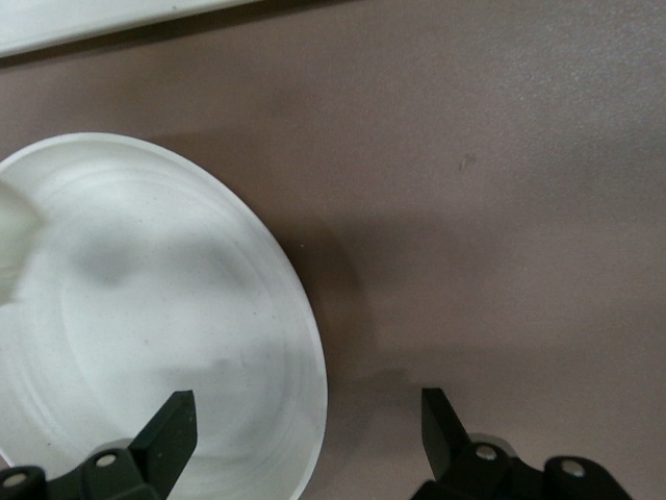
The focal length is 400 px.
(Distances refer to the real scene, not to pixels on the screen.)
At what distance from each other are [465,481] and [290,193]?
120 mm

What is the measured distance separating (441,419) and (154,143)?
0.163m

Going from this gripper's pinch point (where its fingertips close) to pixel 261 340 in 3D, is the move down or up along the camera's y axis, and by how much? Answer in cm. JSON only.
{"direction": "up", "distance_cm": 2.0}

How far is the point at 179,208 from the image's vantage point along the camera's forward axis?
0.582ft

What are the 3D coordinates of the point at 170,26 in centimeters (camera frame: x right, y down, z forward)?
(-7.0, -9.5, 16.9)

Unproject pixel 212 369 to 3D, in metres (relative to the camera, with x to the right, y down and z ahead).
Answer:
(-0.059, 0.056, 0.193)

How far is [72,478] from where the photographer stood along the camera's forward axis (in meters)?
0.102

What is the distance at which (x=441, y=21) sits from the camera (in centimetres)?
14.3

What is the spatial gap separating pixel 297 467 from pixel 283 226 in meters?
0.100

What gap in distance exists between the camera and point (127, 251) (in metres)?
0.192

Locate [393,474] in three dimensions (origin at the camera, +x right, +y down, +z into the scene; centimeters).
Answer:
(2.7, 10.2, 18.3)

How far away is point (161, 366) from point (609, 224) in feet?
0.674

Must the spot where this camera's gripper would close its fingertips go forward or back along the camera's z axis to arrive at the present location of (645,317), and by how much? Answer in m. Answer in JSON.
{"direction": "back", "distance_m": 0.019}

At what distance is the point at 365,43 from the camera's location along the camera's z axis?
15.1cm

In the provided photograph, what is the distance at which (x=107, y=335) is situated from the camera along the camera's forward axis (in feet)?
0.676

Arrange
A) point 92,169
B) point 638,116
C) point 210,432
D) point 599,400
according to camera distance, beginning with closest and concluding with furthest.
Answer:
point 638,116 < point 599,400 < point 92,169 < point 210,432

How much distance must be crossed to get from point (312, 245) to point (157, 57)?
4.15 inches

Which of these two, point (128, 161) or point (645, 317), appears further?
point (128, 161)

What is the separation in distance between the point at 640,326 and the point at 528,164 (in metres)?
0.072

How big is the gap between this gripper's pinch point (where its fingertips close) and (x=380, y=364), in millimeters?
34

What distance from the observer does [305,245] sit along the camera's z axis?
17.3 centimetres

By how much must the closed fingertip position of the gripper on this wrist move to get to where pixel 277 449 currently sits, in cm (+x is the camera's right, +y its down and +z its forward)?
(-1.6, 3.0, 1.7)

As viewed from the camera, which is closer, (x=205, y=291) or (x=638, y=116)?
(x=638, y=116)

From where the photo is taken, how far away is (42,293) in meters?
0.207

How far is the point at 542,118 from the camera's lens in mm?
141

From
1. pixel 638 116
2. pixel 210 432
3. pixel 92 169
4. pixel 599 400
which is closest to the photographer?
pixel 638 116
